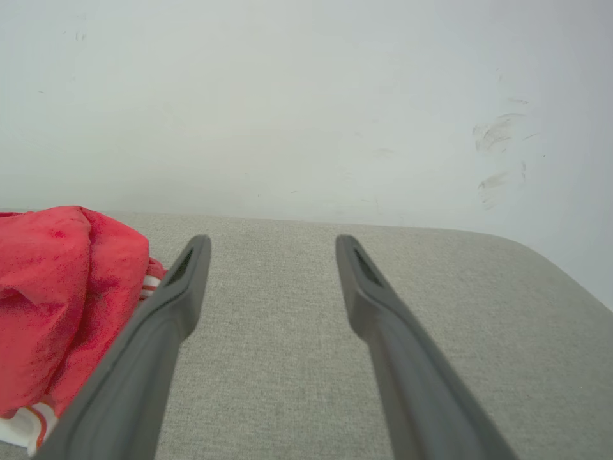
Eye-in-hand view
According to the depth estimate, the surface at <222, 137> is 56.1 cm from the camera.
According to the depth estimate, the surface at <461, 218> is 65.1 cm from the camera.
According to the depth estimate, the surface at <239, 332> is 24.9 cm from the camera.
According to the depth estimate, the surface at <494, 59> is 52.8 cm from the camera.
